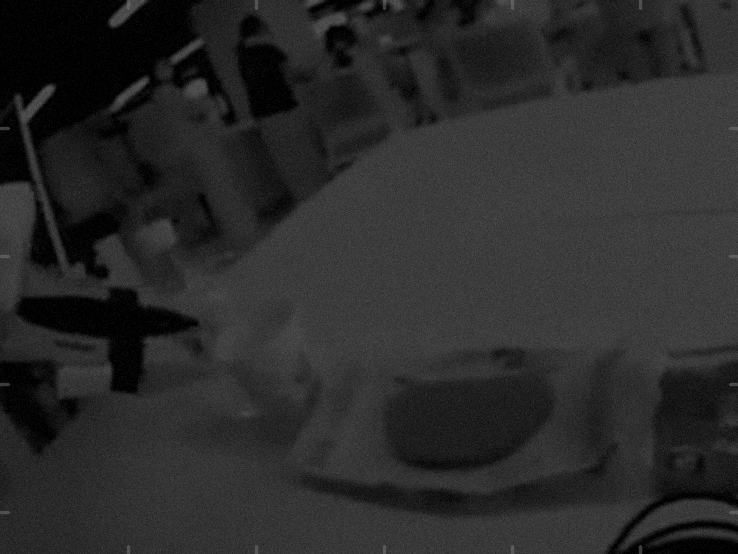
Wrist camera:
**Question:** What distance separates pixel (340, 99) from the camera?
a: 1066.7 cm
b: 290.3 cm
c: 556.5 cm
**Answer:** b

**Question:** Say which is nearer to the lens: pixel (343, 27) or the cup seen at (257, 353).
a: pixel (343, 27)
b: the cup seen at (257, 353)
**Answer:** b

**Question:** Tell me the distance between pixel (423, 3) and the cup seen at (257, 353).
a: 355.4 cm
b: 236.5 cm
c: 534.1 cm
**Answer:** a

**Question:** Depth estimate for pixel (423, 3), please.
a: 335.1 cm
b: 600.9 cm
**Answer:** a

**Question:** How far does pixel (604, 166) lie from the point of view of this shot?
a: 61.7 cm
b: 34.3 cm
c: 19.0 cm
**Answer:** a

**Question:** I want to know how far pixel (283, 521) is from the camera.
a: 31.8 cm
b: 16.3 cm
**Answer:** a

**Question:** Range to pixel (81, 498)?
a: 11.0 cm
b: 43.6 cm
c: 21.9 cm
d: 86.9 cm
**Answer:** b

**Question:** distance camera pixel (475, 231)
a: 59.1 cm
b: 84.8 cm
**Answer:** a

